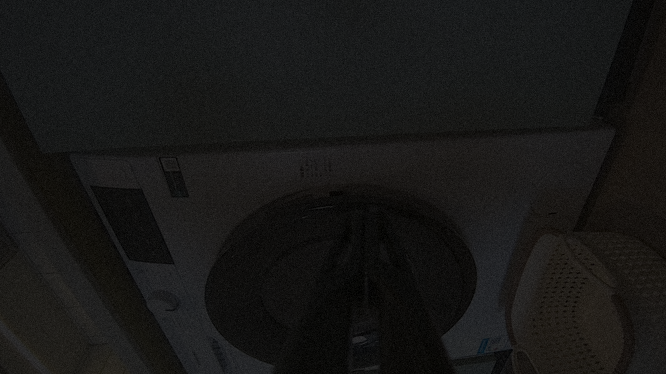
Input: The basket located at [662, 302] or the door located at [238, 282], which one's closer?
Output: The basket
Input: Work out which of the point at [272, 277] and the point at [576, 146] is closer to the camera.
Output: The point at [576, 146]
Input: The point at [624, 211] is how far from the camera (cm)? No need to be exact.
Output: Approximately 50 centimeters
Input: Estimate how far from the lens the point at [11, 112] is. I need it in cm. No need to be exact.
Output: Approximately 45 centimeters
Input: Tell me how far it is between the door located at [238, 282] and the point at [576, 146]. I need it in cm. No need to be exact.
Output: Approximately 58 centimeters
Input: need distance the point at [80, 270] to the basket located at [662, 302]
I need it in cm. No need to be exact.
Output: Approximately 81 centimeters
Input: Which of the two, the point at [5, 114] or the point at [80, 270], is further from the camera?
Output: The point at [80, 270]
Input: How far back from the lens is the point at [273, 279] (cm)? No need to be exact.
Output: Approximately 60 centimeters
